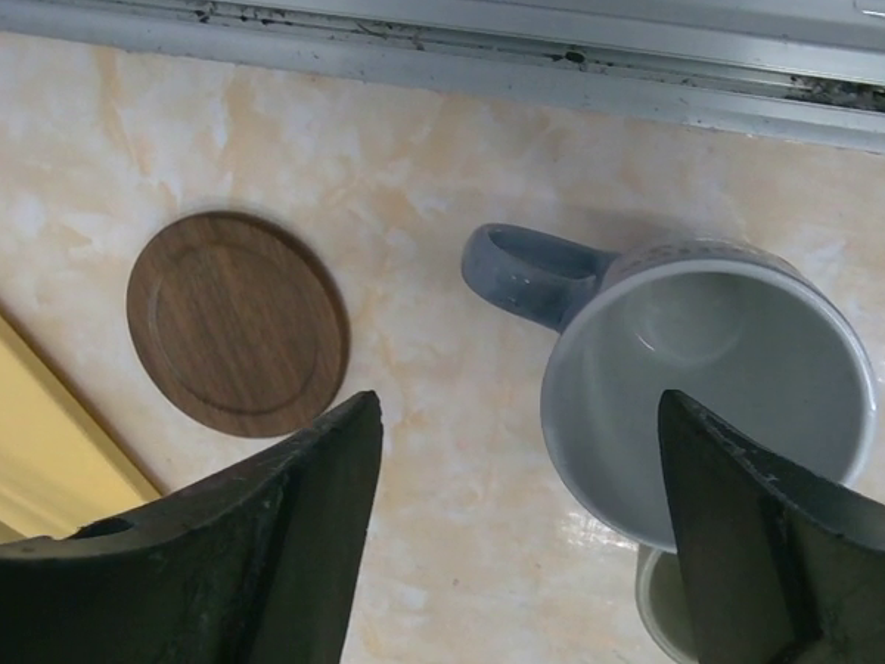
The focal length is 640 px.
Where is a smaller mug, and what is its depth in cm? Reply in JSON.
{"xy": [691, 316], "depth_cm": 21.5}
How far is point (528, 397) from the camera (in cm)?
23.5
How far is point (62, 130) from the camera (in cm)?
23.3
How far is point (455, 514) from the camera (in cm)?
25.6
